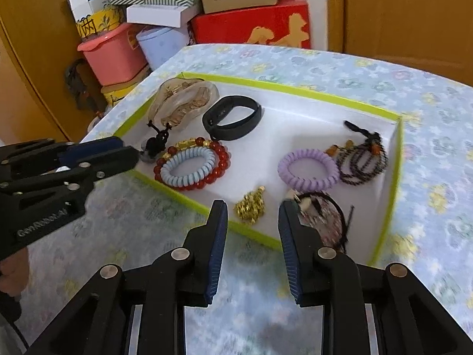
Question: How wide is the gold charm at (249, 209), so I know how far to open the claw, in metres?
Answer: 0.025 metres

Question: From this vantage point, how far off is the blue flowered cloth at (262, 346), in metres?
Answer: 0.118 metres

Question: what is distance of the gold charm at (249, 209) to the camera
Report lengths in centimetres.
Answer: 18.7 centimetres

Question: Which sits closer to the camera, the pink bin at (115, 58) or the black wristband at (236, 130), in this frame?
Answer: the black wristband

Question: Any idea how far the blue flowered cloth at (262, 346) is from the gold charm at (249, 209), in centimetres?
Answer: 10.8 centimetres

